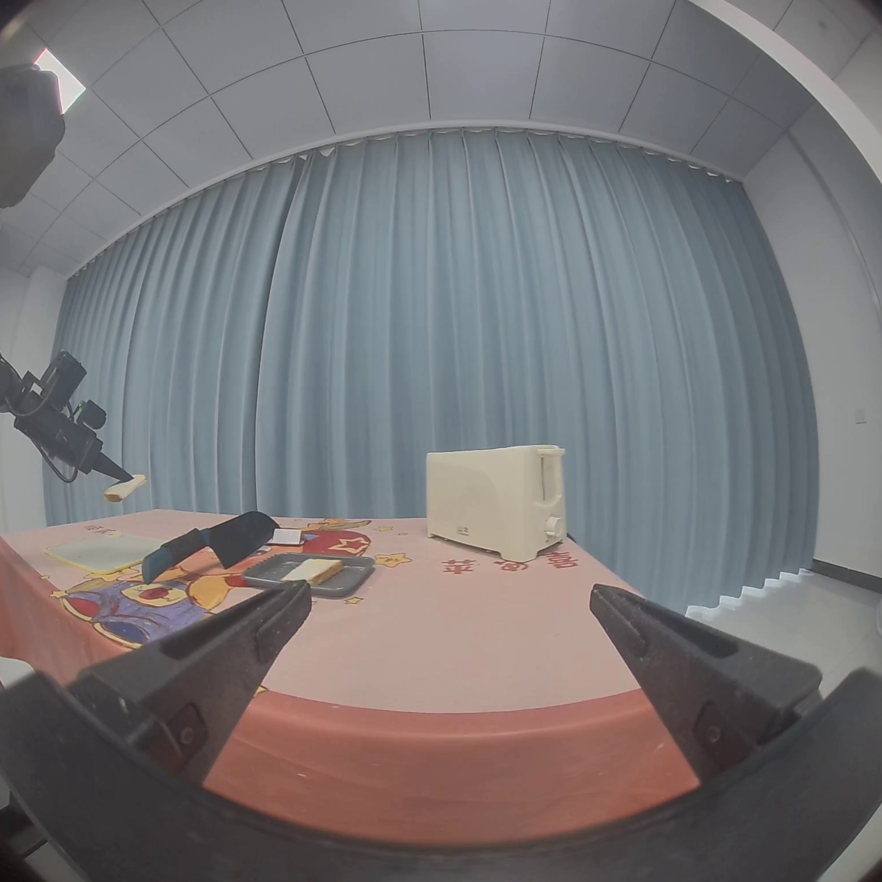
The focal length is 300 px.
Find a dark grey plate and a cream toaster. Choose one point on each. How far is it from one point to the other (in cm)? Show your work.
Dark grey plate: at (267, 574), depth: about 33.3 cm
Cream toaster: at (496, 501), depth: about 41.7 cm
Offset across the image: about 31.6 cm
Depth offset = 41.7 - 33.3 = 8.4 cm
Straight-line distance = sqrt(offset across the image^2 + depth offset^2) = sqrt(31.6^2 + 8.4^2) = 32.7 cm
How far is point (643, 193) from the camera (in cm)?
124.1
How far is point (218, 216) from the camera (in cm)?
134.0
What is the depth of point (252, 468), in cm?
123.1
